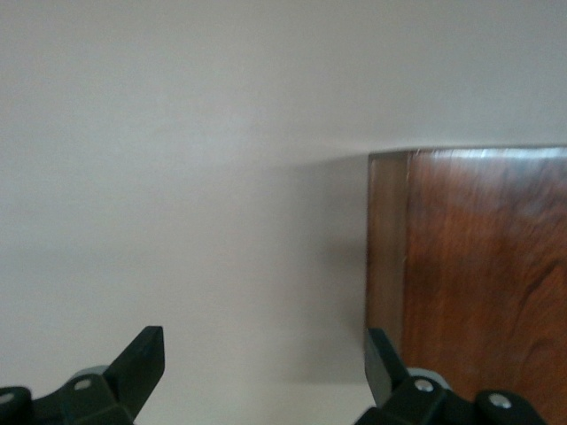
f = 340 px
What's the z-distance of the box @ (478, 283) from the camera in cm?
36.1 cm
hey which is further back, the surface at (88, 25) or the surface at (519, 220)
the surface at (88, 25)
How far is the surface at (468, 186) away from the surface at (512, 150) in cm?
5.5 cm
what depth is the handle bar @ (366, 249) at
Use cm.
not in this picture
